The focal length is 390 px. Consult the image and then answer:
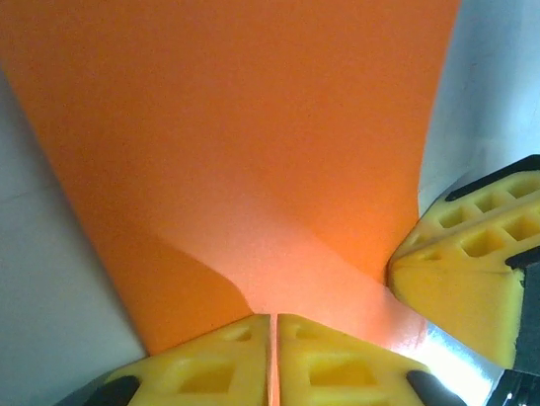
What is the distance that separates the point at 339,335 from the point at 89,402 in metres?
0.046

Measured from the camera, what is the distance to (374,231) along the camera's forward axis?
122 millimetres

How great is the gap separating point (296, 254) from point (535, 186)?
0.088 meters

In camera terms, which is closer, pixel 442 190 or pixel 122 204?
pixel 122 204

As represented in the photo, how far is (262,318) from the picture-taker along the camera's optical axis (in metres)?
0.087

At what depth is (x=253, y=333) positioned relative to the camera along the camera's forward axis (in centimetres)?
8.1

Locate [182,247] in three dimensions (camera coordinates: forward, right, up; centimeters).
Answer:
(7.3, -1.6, -0.8)

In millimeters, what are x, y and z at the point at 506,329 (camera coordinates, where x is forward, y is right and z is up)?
(109, 66, -35)

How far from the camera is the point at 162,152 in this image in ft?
0.213

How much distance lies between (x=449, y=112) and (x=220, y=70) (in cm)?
10.2

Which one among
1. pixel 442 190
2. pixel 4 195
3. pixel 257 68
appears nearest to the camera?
pixel 4 195

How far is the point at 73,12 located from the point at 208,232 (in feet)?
0.141

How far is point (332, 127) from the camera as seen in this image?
0.309 feet

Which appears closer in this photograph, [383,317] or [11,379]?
[11,379]

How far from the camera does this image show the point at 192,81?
0.065m

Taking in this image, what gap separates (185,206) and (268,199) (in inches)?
0.82

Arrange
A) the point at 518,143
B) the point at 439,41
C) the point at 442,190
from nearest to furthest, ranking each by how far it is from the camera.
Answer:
the point at 439,41 < the point at 442,190 < the point at 518,143

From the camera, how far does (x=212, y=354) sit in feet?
0.237

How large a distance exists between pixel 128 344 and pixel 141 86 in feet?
0.147

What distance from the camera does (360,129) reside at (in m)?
0.103

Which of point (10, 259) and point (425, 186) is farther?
point (425, 186)

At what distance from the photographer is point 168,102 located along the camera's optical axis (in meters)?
0.063

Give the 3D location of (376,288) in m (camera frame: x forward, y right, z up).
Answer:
(0.131, 0.036, -0.029)
